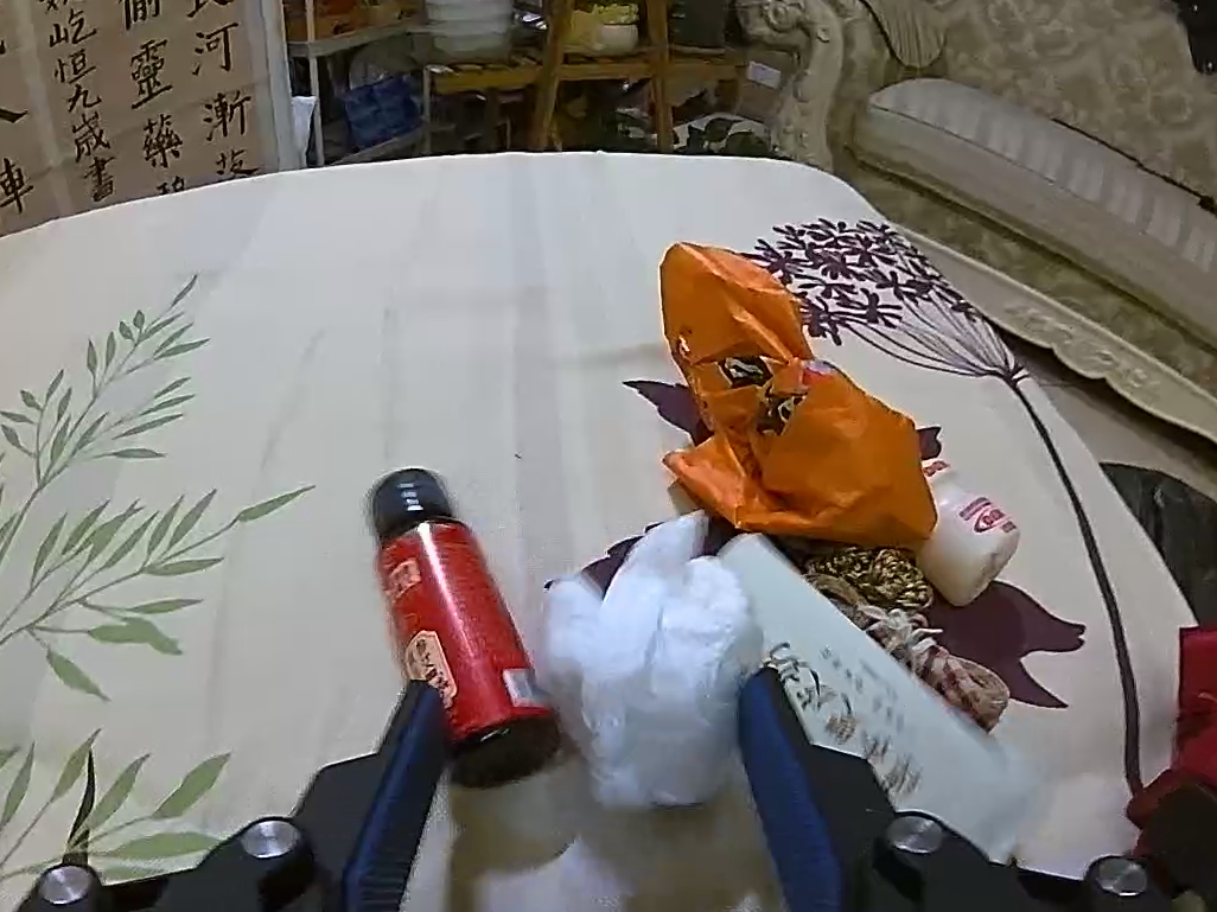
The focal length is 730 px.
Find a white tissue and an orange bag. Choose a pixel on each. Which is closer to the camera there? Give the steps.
White tissue: pixel (643, 670), depth ~ 11.4 cm
Orange bag: pixel (808, 456), depth ~ 15.0 cm
Depths: 11.4 < 15.0
Closer to the camera: white tissue
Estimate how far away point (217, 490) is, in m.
0.18
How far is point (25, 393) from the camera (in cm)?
20.8
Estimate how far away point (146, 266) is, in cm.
26.8
